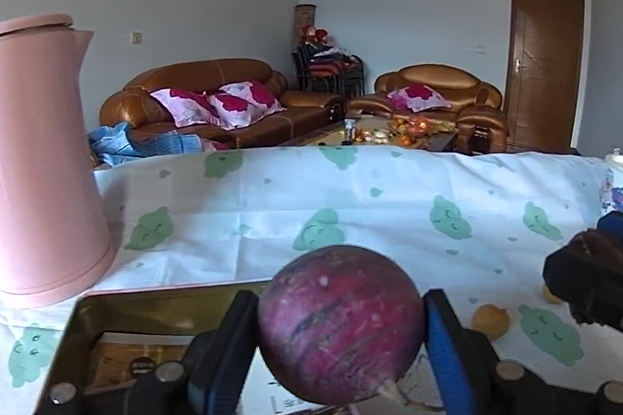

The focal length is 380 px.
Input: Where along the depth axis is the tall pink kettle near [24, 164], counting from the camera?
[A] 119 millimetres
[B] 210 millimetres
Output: [B]
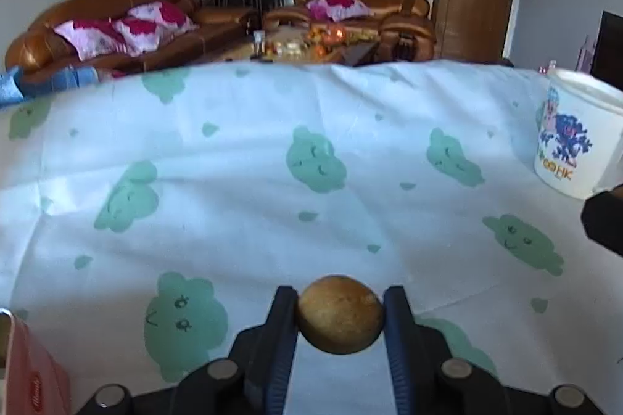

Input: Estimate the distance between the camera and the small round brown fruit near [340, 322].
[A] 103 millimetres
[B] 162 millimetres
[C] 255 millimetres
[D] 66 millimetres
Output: [A]
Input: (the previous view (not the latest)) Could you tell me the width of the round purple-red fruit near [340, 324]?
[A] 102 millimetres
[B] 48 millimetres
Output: [B]
